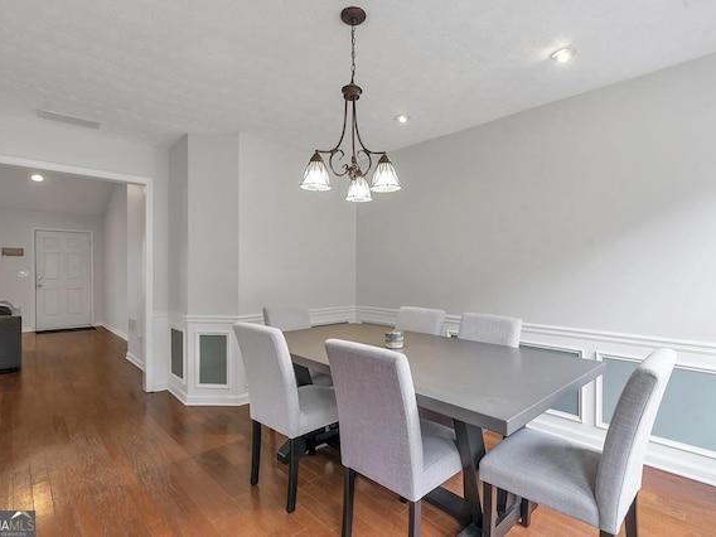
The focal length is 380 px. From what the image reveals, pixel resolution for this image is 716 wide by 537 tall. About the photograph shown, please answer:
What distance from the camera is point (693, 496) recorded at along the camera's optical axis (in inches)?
82.4

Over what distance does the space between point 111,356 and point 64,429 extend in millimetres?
2645

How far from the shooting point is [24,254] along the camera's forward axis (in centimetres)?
690

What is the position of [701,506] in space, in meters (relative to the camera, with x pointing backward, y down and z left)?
(-2.01, 1.27, -1.83)

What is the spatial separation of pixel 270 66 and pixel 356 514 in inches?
103

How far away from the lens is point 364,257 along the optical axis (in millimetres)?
4363

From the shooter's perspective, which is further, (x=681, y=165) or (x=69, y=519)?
(x=681, y=165)

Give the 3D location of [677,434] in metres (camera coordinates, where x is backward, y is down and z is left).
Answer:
(-2.32, 1.02, -1.97)

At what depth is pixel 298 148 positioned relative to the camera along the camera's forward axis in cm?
392

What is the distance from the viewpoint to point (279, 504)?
2.03 meters

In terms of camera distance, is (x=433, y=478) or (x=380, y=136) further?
(x=380, y=136)

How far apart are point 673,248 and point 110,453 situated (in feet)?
12.8

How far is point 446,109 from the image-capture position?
2964 millimetres

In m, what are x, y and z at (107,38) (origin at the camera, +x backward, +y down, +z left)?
(-2.05, -1.25, 1.36)

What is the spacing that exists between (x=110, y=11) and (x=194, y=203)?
1.87 m

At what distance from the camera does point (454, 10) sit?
1.83 meters

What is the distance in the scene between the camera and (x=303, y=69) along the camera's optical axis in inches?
94.0

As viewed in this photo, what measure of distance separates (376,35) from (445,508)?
2509 mm

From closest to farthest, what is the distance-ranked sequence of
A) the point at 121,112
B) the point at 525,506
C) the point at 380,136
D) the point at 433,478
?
the point at 433,478, the point at 525,506, the point at 121,112, the point at 380,136

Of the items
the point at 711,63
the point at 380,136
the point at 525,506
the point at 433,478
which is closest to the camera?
the point at 433,478

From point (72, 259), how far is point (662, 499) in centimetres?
922

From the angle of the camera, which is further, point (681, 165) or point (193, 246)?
point (193, 246)

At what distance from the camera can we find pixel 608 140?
2582 mm
